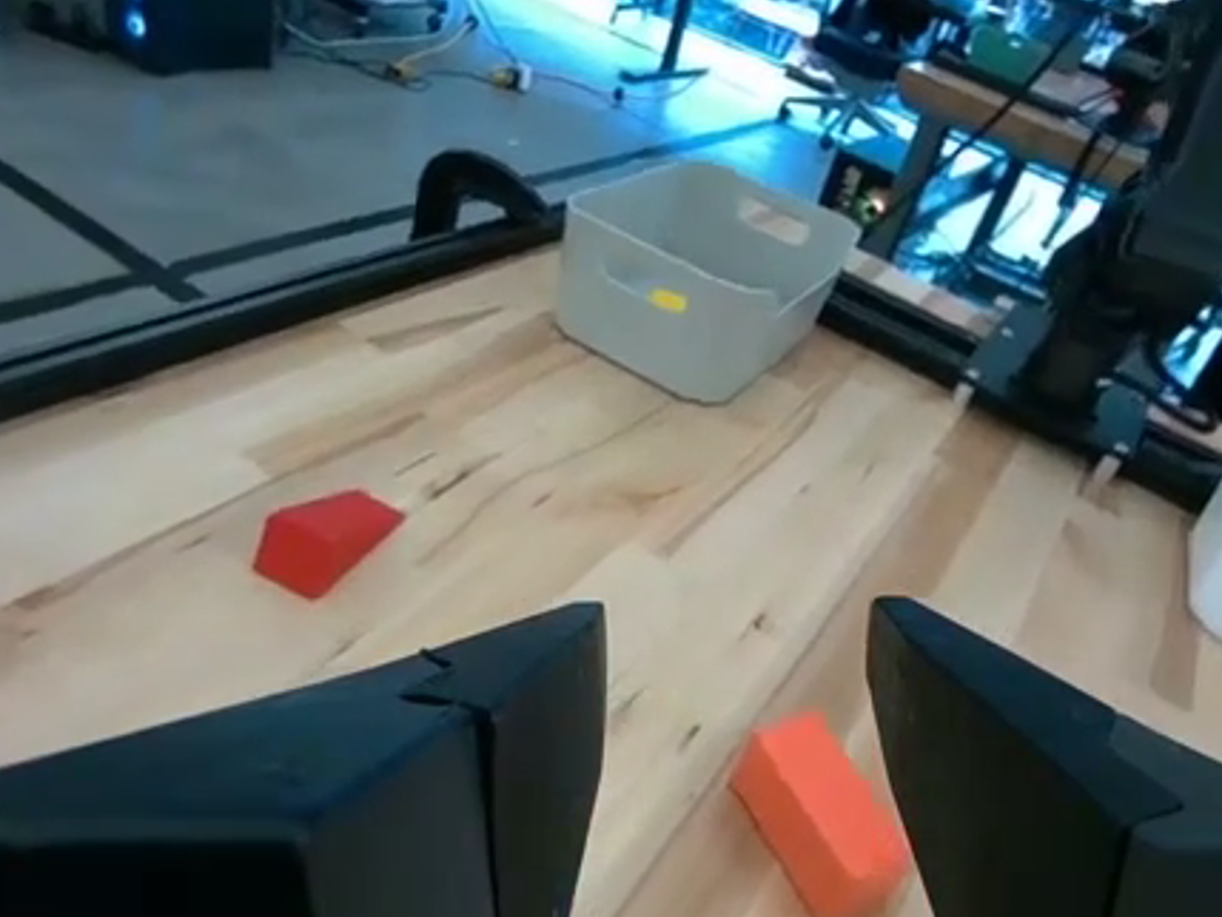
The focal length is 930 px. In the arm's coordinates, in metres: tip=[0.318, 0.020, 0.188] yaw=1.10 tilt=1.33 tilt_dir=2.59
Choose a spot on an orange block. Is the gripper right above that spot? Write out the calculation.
Orange block: at (830, 830)
Going straight down, the gripper lands: below the image
Offset right in the image ≈ 0.100 m
Offset up in the image ≈ 0.104 m
Image right, in the arm's axes = (cos(yaw), sin(yaw)) = (cos(1.10), sin(1.10)) = (0.454, 0.891)
Image up, in the arm's axes = (-sin(yaw), cos(yaw)) = (-0.891, 0.454)
Move = offset right * image right + offset up * image up = 0.100 * (0.454, 0.891) + 0.104 * (-0.891, 0.454) = (-0.047, 0.136) m
New position = tip + move = (0.318, 0.020) + (-0.047, 0.136) = (0.271, 0.156) m
Length of the move = sqrt((-0.047)^2 + 0.136^2) = 0.144 m
Lined up (within 0.02 m)? 0.144 >= 0.02, so no
